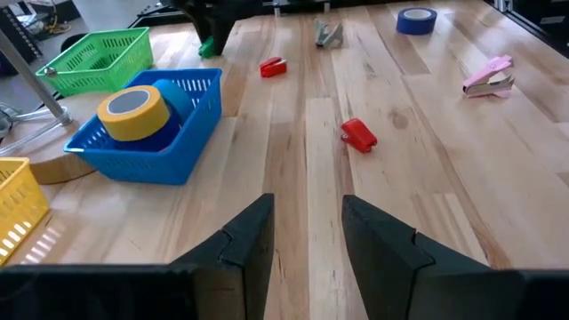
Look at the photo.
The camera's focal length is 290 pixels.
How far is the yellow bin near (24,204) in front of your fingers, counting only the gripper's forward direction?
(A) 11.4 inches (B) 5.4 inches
(B)
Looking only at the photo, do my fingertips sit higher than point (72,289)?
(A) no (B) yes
(B)
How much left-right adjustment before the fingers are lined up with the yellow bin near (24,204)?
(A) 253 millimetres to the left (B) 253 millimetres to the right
(A)
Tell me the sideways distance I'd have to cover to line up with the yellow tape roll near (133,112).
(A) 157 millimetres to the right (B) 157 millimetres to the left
(B)
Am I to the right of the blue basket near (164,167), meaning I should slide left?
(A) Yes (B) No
(A)
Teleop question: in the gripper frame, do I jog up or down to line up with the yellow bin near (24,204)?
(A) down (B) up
(A)
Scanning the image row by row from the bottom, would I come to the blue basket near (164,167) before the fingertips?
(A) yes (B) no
(B)
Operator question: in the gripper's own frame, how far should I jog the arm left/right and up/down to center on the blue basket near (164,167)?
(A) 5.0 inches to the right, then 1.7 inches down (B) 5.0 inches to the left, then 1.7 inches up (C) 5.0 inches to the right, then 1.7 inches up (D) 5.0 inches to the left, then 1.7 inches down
(D)
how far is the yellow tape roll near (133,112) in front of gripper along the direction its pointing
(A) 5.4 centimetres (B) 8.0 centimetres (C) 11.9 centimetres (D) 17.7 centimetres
(D)
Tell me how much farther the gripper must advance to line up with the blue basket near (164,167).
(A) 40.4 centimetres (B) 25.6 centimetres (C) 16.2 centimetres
(C)
